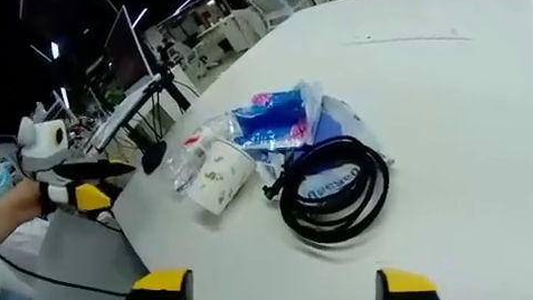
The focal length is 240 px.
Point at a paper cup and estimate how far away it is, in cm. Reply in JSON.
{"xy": [227, 168], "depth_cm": 27.3}
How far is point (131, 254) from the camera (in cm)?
35.7
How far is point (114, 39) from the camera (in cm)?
55.5
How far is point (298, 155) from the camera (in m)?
0.277
